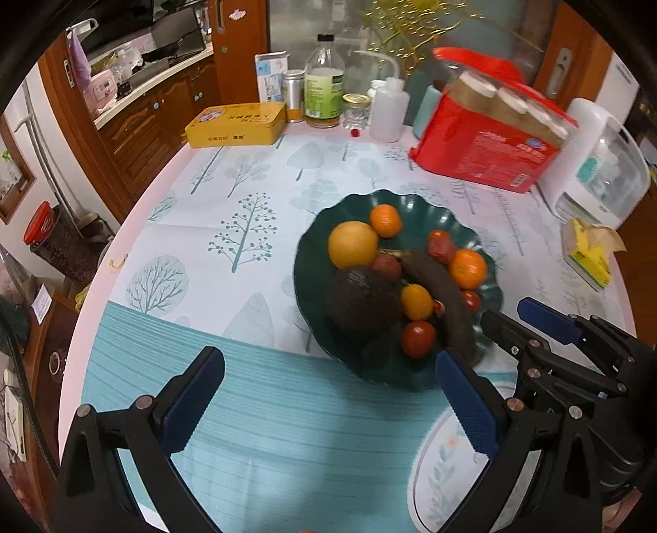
1. Please work out how wide the avocado at x=364, y=304 is. Round it.
6 centimetres.
2. From the camera, how far is the yellow fruit at x=352, y=241? Round it.
24 centimetres.
3. Compare the depth of the dark green scalloped plate at x=421, y=217 and the avocado at x=364, y=304. Which is farther?
The dark green scalloped plate.
